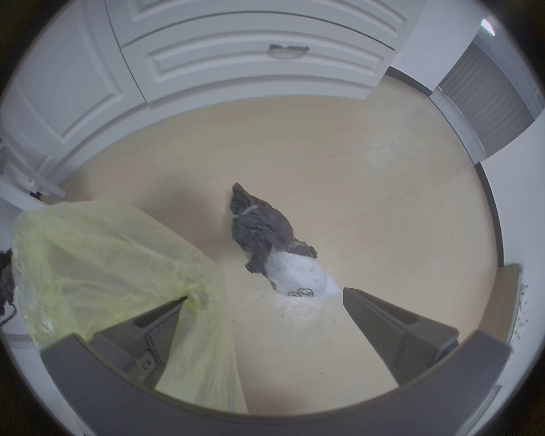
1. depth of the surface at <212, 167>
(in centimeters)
About 31.1 centimeters from the camera.
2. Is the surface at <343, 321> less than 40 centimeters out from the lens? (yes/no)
yes
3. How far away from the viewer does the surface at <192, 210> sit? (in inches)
Its depth is about 11.1 inches.
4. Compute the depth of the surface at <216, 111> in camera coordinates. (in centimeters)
Somewhere near 36.2 centimeters.
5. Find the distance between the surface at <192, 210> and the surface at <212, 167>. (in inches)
That's roughly 4.2 inches.
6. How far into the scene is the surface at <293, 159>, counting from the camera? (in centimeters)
The depth is 33.6 centimeters.
